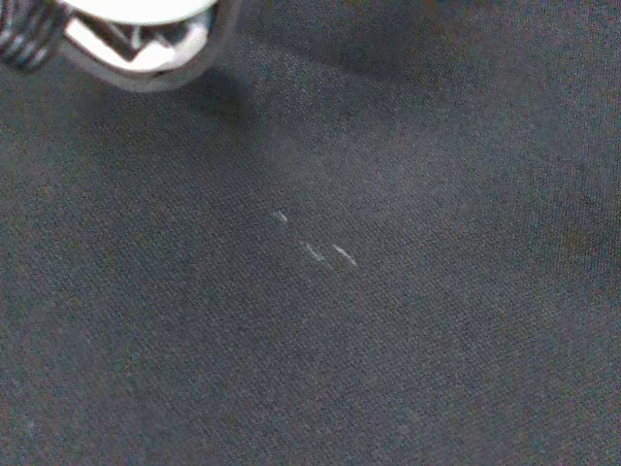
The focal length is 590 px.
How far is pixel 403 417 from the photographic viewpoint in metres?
0.113

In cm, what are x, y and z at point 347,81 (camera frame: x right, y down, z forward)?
(0.8, -3.5, 13.6)

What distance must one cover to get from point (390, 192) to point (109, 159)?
59mm

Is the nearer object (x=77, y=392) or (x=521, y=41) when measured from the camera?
(x=77, y=392)

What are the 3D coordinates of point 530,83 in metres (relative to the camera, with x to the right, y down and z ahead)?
(0.052, -0.036, 0.144)

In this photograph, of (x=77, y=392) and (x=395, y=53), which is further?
(x=395, y=53)

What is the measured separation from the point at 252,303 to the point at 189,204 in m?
0.024

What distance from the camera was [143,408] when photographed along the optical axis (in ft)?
0.348

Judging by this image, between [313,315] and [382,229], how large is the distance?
0.078ft

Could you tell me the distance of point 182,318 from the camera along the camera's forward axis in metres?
0.112

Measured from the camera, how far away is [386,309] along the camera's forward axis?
4.70 inches

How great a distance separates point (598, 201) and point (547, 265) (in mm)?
22

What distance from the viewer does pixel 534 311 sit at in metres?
0.124

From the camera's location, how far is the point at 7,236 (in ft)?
0.369

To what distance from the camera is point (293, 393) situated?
0.111 metres

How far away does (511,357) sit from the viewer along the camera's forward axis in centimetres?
12.0

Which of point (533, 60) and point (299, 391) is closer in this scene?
point (299, 391)

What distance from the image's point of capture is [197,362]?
0.110 meters

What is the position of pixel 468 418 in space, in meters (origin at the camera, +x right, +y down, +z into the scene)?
(0.030, 0.036, 0.114)

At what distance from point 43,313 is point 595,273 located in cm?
11.2

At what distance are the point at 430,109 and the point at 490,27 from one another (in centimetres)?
3.0
